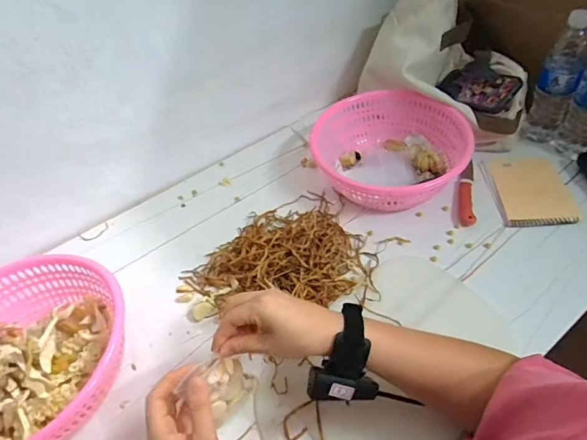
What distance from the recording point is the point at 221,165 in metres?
0.773

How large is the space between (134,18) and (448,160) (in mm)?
520

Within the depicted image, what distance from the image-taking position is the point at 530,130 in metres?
0.716

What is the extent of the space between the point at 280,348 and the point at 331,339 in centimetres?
5.3

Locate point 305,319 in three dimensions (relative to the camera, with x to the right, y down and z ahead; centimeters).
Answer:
(1.2, 9.8, 39.4)

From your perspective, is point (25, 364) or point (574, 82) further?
point (574, 82)

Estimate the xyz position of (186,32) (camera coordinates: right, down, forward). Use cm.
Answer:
(-16.2, -28.6, 62.7)

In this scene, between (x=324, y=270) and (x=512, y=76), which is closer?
(x=324, y=270)

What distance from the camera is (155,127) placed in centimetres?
67.6

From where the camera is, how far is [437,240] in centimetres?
60.3

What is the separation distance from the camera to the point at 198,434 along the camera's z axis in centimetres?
38.3

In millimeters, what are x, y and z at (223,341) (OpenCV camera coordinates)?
(-72, 126, 423)

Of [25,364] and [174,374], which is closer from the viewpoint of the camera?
[174,374]

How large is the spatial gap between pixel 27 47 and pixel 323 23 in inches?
17.83

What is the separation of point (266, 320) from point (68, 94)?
42.4 cm

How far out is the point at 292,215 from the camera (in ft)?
2.163

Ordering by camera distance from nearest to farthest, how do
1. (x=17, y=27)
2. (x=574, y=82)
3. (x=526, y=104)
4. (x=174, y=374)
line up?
(x=174, y=374)
(x=17, y=27)
(x=574, y=82)
(x=526, y=104)

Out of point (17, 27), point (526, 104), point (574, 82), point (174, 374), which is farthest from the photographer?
point (526, 104)

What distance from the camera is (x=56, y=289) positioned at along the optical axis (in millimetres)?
579

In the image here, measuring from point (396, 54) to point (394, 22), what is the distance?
0.068m

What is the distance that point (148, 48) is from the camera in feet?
1.999

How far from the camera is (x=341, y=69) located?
0.809 metres

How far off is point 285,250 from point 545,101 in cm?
51.6
